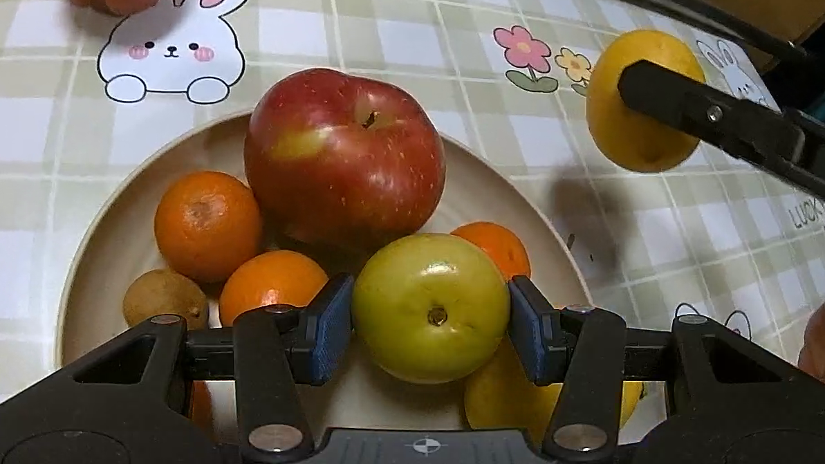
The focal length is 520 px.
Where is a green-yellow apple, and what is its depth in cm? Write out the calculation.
Pixel: (431, 301)
Edges: (390, 243), (472, 371)
Apparent span = sqrt((472 - 390)^2 + (371 - 243)^2) = 152 px
Physical span ≈ 4.1 cm
Depth = focal length * physical span / apparent span = 520 * 4.1 / 152 = 14.0 cm
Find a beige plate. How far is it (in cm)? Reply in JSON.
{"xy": [117, 252], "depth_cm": 14.2}
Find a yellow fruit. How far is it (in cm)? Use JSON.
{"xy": [631, 140], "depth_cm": 18.7}
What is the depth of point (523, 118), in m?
0.278
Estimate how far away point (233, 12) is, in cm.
23.8
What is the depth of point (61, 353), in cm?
11.3
